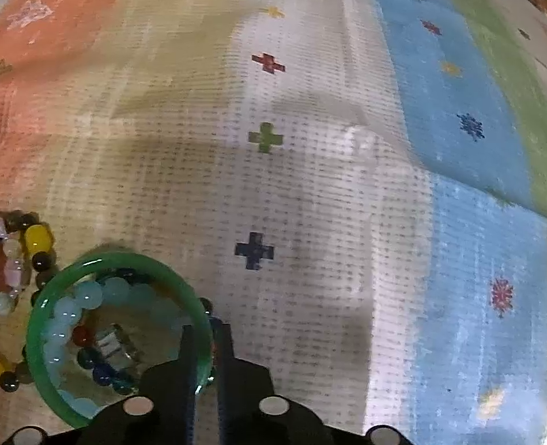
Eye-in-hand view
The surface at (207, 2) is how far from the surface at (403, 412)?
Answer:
27.3 centimetres
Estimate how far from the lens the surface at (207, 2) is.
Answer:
21.6 centimetres
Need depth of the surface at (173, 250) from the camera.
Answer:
14.6 centimetres
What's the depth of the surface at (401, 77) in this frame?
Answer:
21.5 centimetres
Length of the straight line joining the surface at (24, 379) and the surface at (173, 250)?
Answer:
8.7 centimetres
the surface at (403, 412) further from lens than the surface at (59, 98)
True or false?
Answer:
false
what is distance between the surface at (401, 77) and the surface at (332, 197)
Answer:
11.5 centimetres
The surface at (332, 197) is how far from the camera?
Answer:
16.7 centimetres
